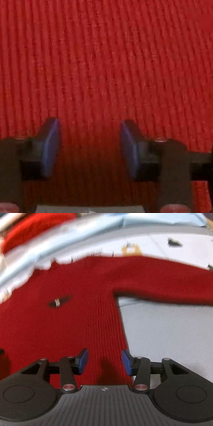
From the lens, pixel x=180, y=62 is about 17.4cm away.
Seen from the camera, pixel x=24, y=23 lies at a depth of 16.5cm.
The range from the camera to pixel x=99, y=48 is 16.9cm.
